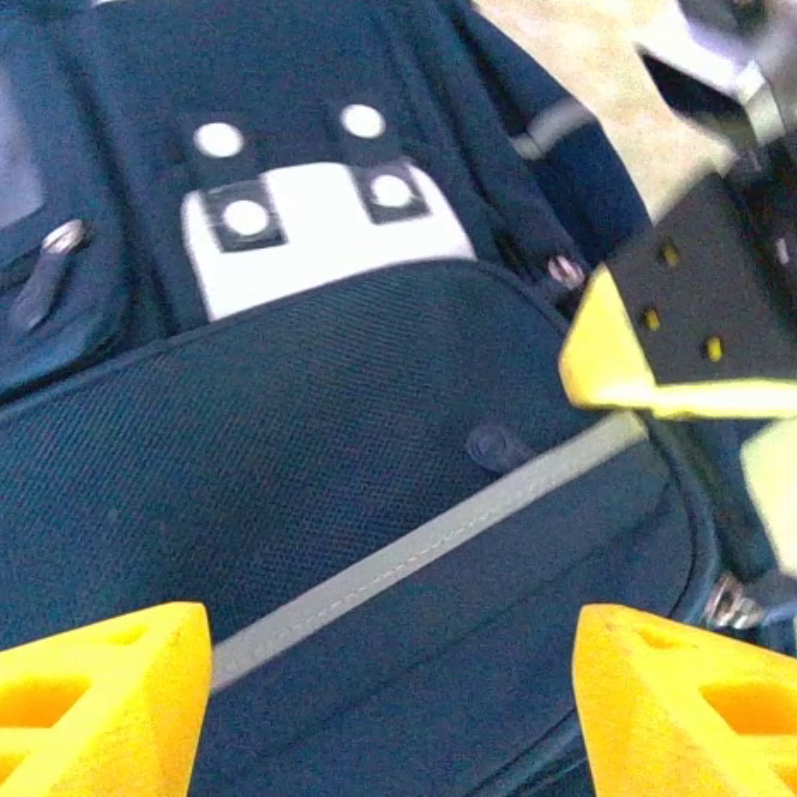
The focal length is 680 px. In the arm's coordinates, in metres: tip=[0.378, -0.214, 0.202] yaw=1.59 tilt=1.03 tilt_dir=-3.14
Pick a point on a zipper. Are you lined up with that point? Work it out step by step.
Zipper: pixel (35, 300)
Where the gripper would land, going straight down: (384, 671)
Gap right in the picture ≈ -0.121 m
Gap up in the picture ≈ 0.114 m
Picture right, in the arm's axes = (cos(yaw), sin(yaw)) = (cos(1.59), sin(1.59)) = (-0.019, 1.000)
Picture up, in the arm's axes = (-sin(yaw), cos(yaw)) = (-1.000, -0.019)
Move = gap right × picture right + gap up × picture up = -0.121 × (-0.019, 1.000) + 0.114 × (-1.000, -0.019) = (-0.112, -0.123) m
Target = tip + move = (0.378, -0.214) + (-0.112, -0.123) = (0.266, -0.337) m
Length of the move = √((-0.112)² + (-0.123)²) = 0.166 m
Lined up (within 0.02 m)? 0.166 ≥ 0.02, so no
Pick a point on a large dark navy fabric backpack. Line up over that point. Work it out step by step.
Large dark navy fabric backpack: pixel (215, 256)
Where the gripper would land, going straight down: (384, 671)
Gap right in the picture ≈ -0.061 m
Gap up in the picture ≈ 0.134 m
Picture right, in the arm's axes = (cos(yaw), sin(yaw)) = (cos(1.59), sin(1.59)) = (-0.019, 1.000)
Picture up, in the arm's axes = (-sin(yaw), cos(yaw)) = (-1.000, -0.019)
Move = gap right × picture right + gap up × picture up = -0.061 × (-0.019, 1.000) + 0.134 × (-1.000, -0.019) = (-0.133, -0.064) m
Target = tip + move = (0.378, -0.214) + (-0.133, -0.064) = (0.245, -0.278) m
Length of the move = √((-0.133)² + (-0.064)²) = 0.148 m
Lined up before the move (within 0.02 m)? 0.148 ≥ 0.02, so no
